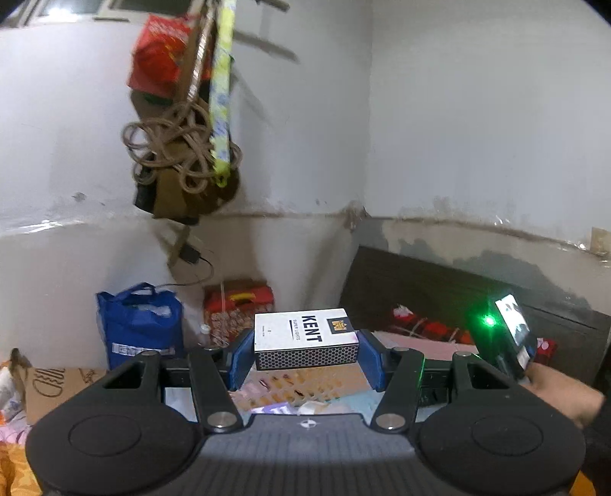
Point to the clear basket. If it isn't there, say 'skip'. skip
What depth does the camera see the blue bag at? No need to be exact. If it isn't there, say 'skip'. 647 mm
